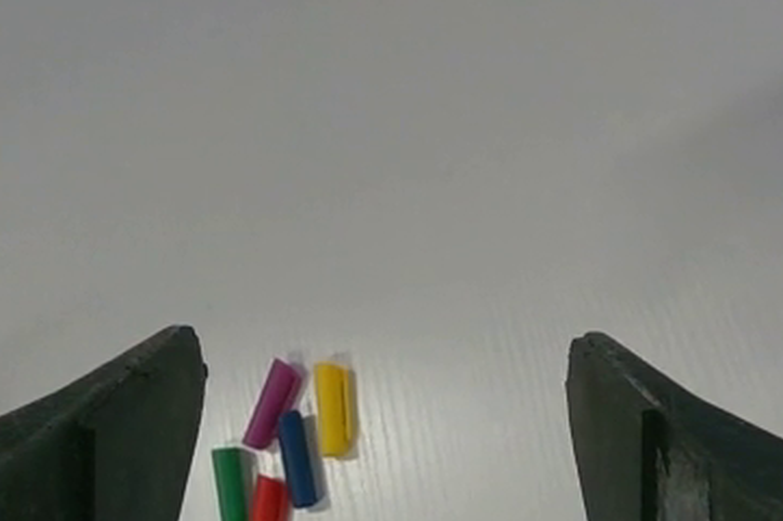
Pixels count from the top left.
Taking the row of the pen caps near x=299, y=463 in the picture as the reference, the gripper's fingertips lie above it.
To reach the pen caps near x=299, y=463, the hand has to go left.
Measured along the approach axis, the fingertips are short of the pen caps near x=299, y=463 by 81 mm.
